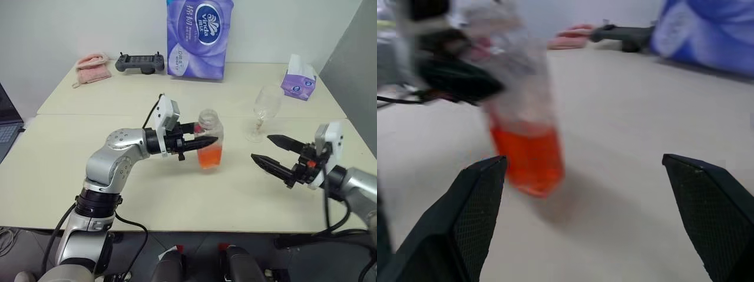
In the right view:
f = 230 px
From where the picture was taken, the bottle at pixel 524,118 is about 19.4 cm away.
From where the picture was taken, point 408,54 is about 19.8 cm away.
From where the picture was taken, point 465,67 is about 18.2 cm away.
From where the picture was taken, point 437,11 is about 19.2 cm away.
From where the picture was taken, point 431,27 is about 19.2 cm away.
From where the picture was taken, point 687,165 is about 8.5 cm away.
